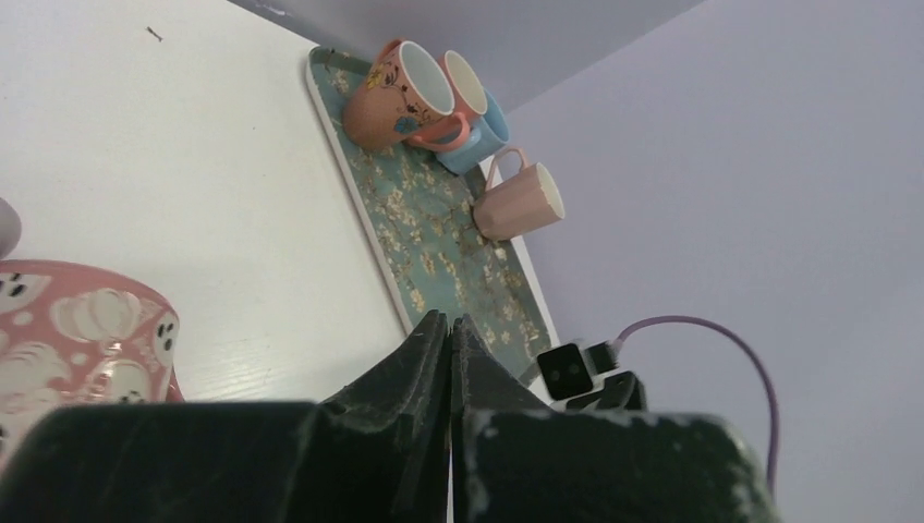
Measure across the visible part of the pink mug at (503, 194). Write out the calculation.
Actual size ≈ 11.2 cm
Edges: (474, 206), (551, 177)
Apparent size = sqrt((551 - 474)^2 + (206 - 177)^2) = 82 px
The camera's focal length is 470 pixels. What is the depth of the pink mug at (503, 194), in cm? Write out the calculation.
Distance from the camera = focal length * actual size / apparent size = 470 * 11.2 / 82 = 64.2 cm
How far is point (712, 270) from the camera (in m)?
0.713
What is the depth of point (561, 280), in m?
0.830
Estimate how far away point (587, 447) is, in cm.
3.2
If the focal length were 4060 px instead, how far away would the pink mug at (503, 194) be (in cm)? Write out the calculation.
Distance from the camera = focal length * actual size / apparent size = 4060 * 11.2 / 82 = 554.5 cm
